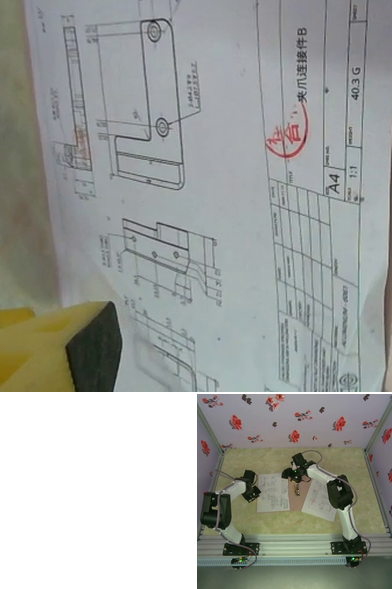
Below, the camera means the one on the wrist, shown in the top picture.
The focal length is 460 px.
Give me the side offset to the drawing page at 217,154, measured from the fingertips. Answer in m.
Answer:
0.016 m to the left
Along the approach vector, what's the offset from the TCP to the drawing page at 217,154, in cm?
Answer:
9.1 cm
